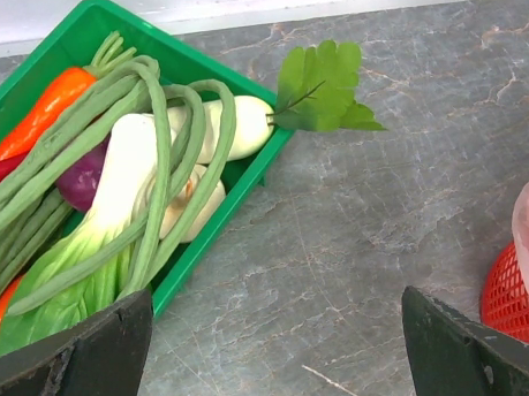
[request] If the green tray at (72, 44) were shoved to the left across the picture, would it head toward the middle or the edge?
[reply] the edge
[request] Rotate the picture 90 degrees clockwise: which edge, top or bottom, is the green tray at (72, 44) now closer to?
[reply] top
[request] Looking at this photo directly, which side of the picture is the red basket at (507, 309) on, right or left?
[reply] right
